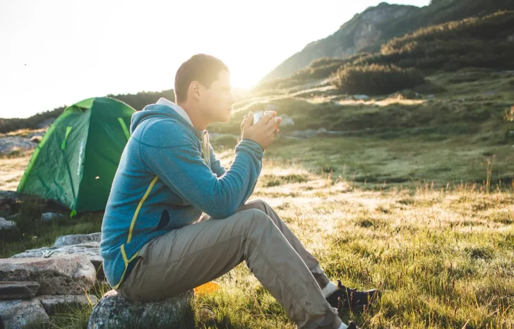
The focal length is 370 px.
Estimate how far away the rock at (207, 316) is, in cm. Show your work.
Endpoints: (198, 316), (216, 316)
True span ≈ 13.4 cm
Span in pixels = 216 - 198 = 18 px
Distance from the camera = focal length · true span / span in pixels = 370 · 13.4 / 18 = 275.4 cm
